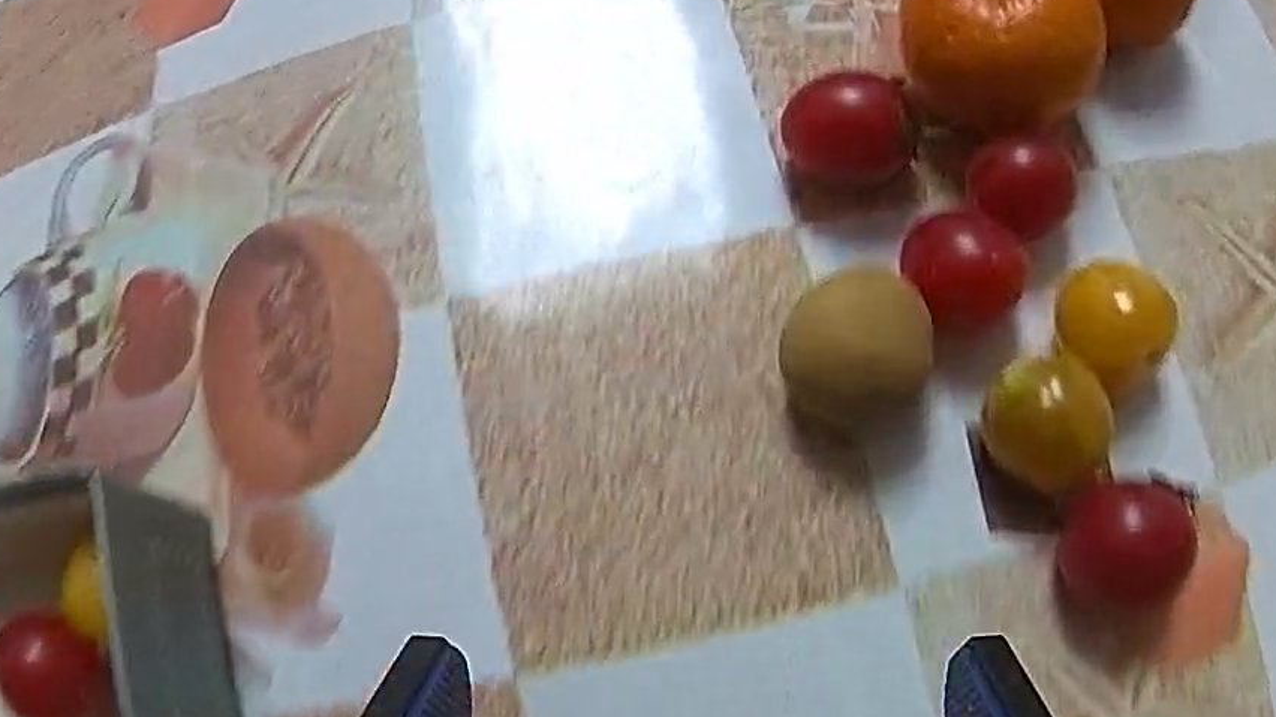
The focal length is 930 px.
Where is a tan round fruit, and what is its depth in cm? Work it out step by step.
Pixel: (860, 333)
Endpoints: (784, 384), (927, 308)
Size in pixels = sqrt((927 - 784)^2 + (384 - 308)^2) = 162 px
Physical size ≈ 2.5 cm
Depth = focal length * physical size / size in pixels = 930 * 2.5 / 162 = 14.4 cm
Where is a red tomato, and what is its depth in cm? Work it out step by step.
Pixel: (968, 265)
Endpoints: (933, 214), (998, 316)
Size in pixels = sqrt((998 - 933)^2 + (316 - 214)^2) = 121 px
Physical size ≈ 2.0 cm
Depth = focal length * physical size / size in pixels = 930 * 2.0 / 121 = 15.4 cm
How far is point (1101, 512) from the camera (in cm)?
13.2
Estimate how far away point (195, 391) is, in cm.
15.4
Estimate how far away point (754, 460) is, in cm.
15.1
